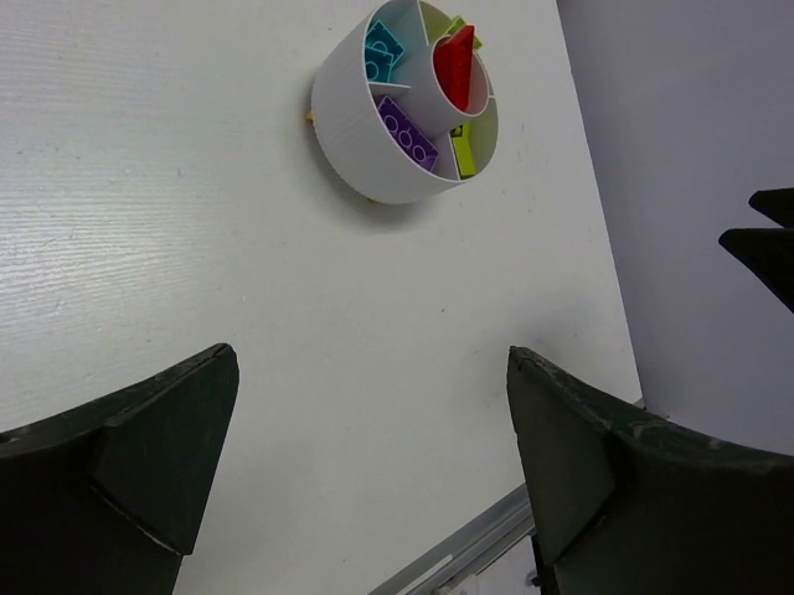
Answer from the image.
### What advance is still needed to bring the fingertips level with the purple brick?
Something like 253 millimeters.

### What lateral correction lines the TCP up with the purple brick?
Maybe 21 millimeters right.

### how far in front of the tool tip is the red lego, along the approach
About 271 millimeters, forward only.

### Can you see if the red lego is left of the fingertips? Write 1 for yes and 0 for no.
0

